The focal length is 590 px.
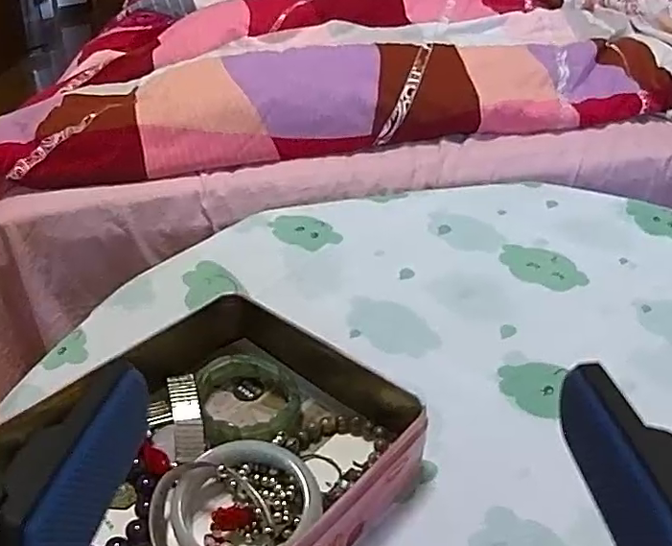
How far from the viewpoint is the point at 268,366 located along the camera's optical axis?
0.344 meters

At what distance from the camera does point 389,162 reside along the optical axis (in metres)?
0.915

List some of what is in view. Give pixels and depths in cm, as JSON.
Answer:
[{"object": "worktop", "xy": [653, 324], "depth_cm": 36.3}]

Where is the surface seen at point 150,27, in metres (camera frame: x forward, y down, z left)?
(1.382, -0.629, 0.490)

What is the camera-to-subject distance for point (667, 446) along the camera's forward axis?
0.084 meters

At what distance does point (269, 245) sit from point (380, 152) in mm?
511

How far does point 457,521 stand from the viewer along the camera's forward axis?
0.894ft

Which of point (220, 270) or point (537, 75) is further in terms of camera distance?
point (537, 75)

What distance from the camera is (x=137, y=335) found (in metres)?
0.380

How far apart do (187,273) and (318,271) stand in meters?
0.098

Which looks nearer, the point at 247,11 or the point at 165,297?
the point at 165,297

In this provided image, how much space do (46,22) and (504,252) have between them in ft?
15.124

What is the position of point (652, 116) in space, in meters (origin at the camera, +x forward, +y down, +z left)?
(1.014, -0.297, -0.628)

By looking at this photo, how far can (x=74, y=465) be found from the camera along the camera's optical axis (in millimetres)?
87

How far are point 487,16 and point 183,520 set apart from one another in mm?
1157

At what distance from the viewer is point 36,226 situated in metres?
0.836

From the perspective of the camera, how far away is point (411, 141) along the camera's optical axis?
3.082ft

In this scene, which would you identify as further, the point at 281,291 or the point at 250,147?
the point at 250,147
